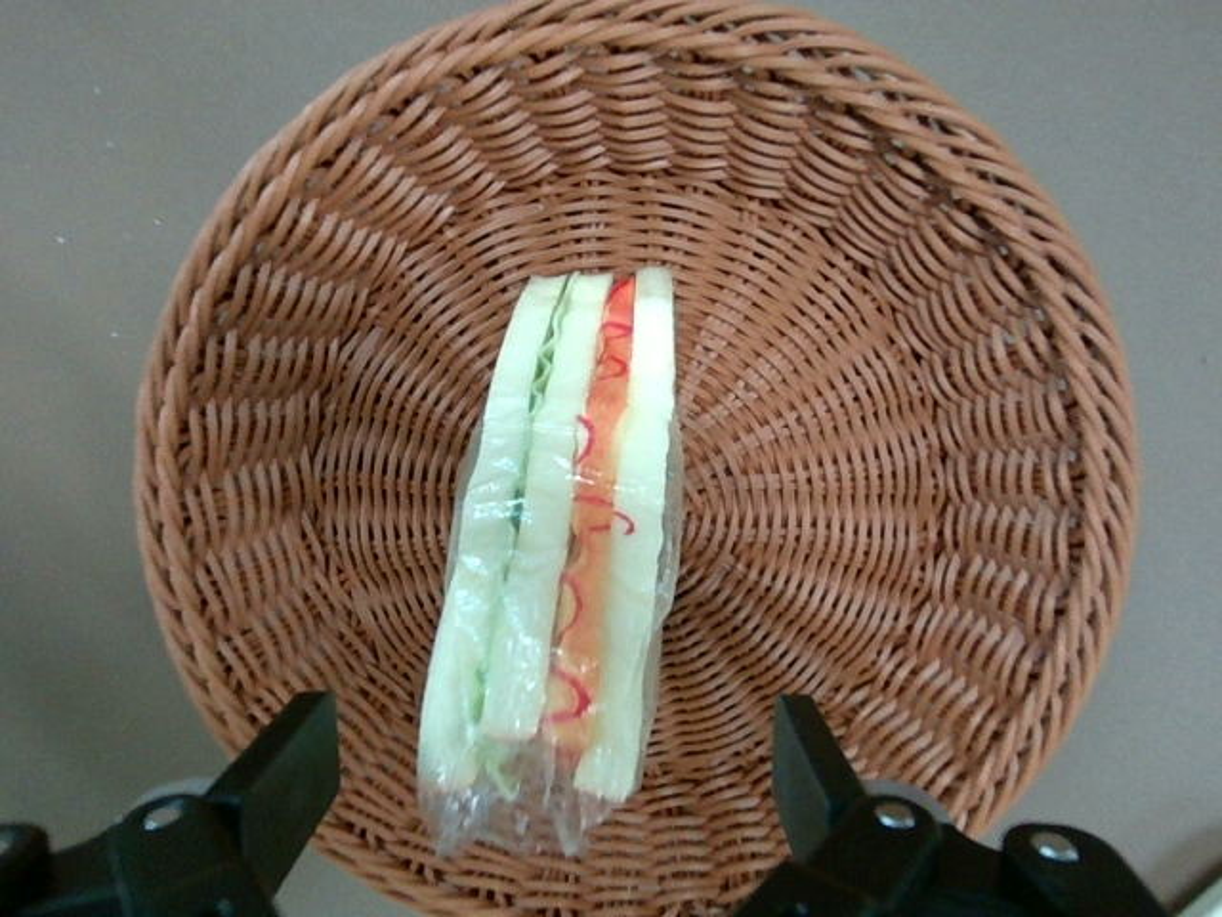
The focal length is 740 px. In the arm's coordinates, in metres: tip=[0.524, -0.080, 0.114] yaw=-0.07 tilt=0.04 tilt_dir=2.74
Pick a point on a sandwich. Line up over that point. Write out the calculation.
Sandwich: pixel (562, 556)
Spot straight below the gripper: (561, 705)
Gap right in the image ≈ 0.000 m
Gap up in the image ≈ 0.032 m
Image right, in the arm's axes = (cos(yaw), sin(yaw)) = (cos(-0.07), sin(-0.07)) = (0.998, -0.070)
Image up, in the arm's axes = (-sin(yaw), cos(yaw)) = (0.070, 0.998)
Move = gap right × image right + gap up × image up = 0.000 × (0.998, -0.070) + 0.032 × (0.070, 0.998) = (0.002, 0.032) m
Target = tip + move = (0.524, -0.080) + (0.002, 0.032) = (0.526, -0.048) m
Distance to move = √(0.002² + 0.032²) = 0.032 m
Lined up before the move (within 0.02 m)? 0.032 ≥ 0.02, so no
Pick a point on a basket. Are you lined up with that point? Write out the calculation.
Basket: pixel (917, 384)
Spot straight below the gripper: (561, 705)
Gap right in the image ≈ 0.110 m
Gap up in the image ≈ 0.066 m
Image right, in the arm's axes = (cos(yaw), sin(yaw)) = (cos(-0.07), sin(-0.07)) = (0.998, -0.070)
Image up, in the arm's axes = (-sin(yaw), cos(yaw)) = (0.070, 0.998)
Move = gap right × image right + gap up × image up = 0.110 × (0.998, -0.070) + 0.066 × (0.070, 0.998) = (0.114, 0.058) m
Target = tip + move = (0.524, -0.080) + (0.114, 0.058) = (0.638, -0.022) m
Distance to move = √(0.114² + 0.058²) = 0.128 m
Lined up (within 0.02 m)? 0.128 ≥ 0.02, so no
